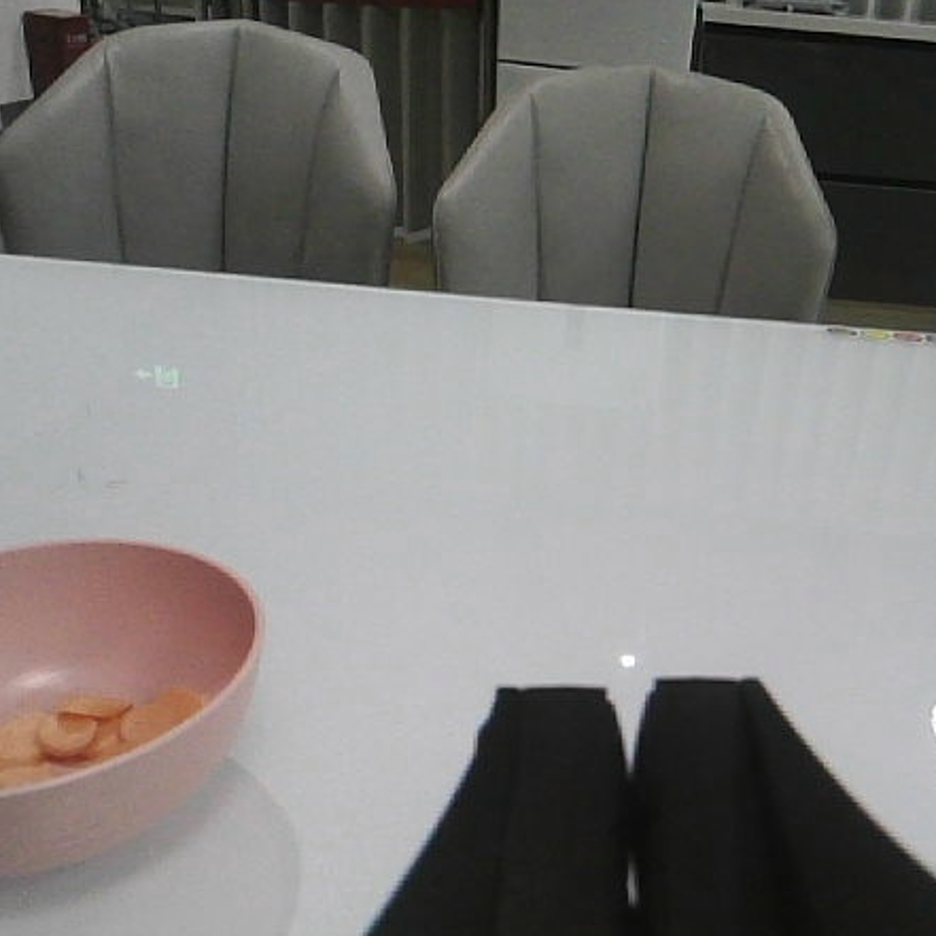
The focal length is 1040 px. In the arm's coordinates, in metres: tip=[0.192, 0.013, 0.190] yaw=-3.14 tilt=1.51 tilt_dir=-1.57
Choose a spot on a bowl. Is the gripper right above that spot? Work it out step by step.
Bowl: pixel (39, 627)
Spot straight below the gripper: (632, 762)
Gap right in the picture ≈ -0.203 m
Gap up in the picture ≈ 0.226 m
Picture right, in the arm's axes = (cos(yaw), sin(yaw)) = (cos(-3.14), sin(-3.14)) = (-1.000, -0.002)
Picture up, in the arm's axes = (-sin(yaw), cos(yaw)) = (0.002, -1.000)
Move = gap right * picture right + gap up * picture up = -0.203 * (-1.000, -0.002) + 0.226 * (0.002, -1.000) = (0.203, -0.226) m
Target = tip + move = (0.192, 0.013) + (0.203, -0.226) = (0.395, -0.213) m
Distance to move = sqrt(0.203^2 + (-0.226)^2) = 0.304 m
Lined up (within 0.02 m)? 0.304 >= 0.02, so no
